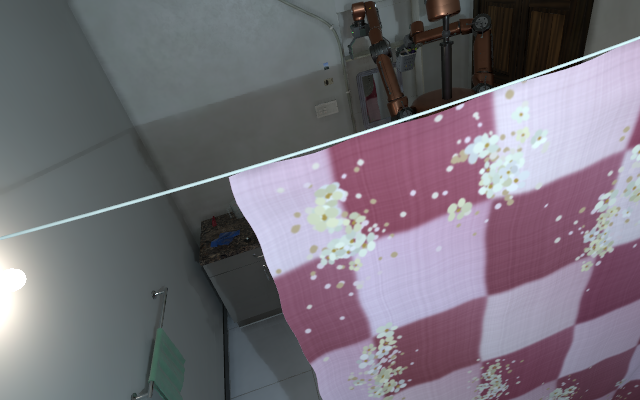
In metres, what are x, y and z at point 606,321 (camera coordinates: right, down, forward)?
(0.974, 0.413, 1.245)

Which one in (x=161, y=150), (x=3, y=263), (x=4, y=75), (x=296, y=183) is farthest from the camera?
(x=161, y=150)

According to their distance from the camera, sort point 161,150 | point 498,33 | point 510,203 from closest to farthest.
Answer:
point 510,203, point 498,33, point 161,150

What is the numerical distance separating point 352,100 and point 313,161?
2298mm

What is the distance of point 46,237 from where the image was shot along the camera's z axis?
1.257m

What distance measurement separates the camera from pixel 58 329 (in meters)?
1.176

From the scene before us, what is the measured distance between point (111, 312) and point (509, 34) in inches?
102.42

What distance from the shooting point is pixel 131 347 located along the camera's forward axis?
5.131 ft

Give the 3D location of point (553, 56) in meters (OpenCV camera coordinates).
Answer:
(1.259, -0.773, 1.974)

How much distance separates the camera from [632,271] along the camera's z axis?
1119 mm

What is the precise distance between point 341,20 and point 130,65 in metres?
1.397

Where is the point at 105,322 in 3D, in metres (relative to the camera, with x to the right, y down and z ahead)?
(-0.842, 0.481, 1.437)

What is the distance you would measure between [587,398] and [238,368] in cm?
217.5

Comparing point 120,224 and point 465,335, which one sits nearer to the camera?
point 465,335

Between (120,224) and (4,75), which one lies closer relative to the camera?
(4,75)

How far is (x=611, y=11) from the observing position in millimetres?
1622

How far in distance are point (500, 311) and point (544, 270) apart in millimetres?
168

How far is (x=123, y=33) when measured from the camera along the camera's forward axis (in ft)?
7.075

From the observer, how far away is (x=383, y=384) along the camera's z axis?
3.686 feet

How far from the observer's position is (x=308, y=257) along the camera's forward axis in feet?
2.573

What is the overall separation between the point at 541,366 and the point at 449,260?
0.763 metres

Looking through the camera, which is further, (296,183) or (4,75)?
(4,75)

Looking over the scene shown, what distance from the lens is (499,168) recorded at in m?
0.779
